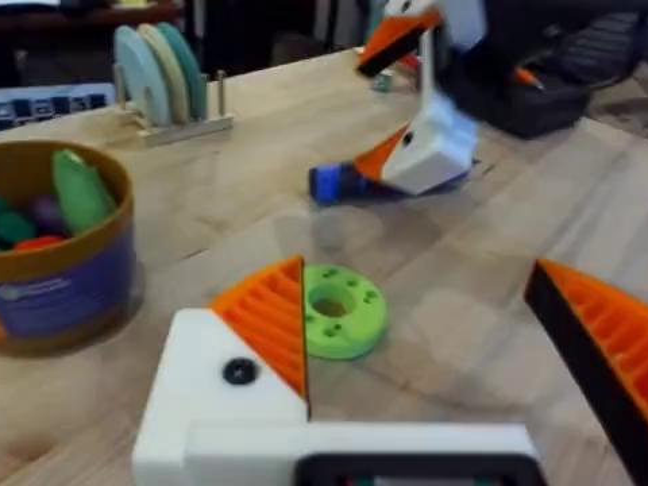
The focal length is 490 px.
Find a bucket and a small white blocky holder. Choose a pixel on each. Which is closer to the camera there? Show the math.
Bucket: pixel (31, 301), depth ≈ 29.5 cm
Small white blocky holder: pixel (157, 135), depth ≈ 59.0 cm
Compare the depths: 29.5 < 59.0
Answer: bucket
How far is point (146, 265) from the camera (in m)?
0.420
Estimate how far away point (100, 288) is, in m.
0.320
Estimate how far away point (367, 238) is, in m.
0.492
